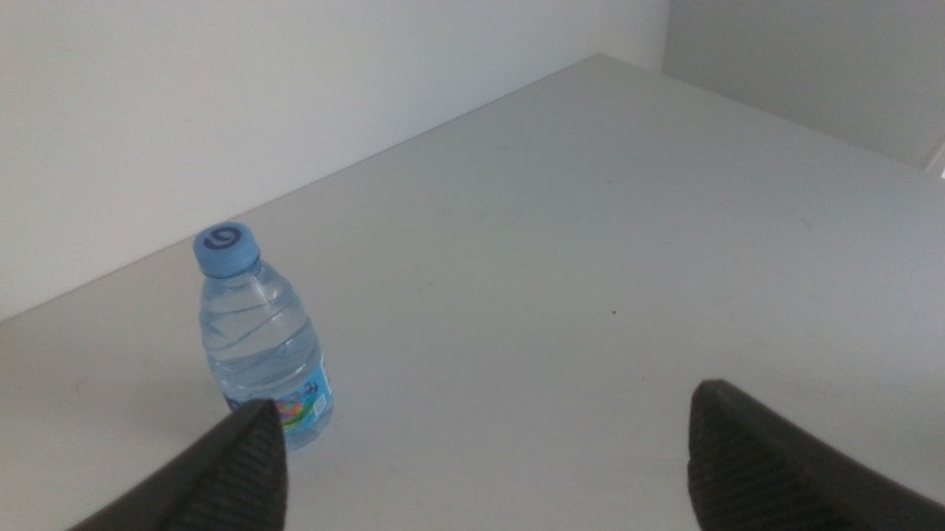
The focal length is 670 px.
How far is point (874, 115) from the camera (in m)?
0.743
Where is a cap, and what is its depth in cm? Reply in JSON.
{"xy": [225, 244], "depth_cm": 35.3}
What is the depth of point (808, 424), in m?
0.430
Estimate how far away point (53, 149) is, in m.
0.498
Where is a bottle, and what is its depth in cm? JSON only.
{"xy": [260, 339], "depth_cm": 36.8}
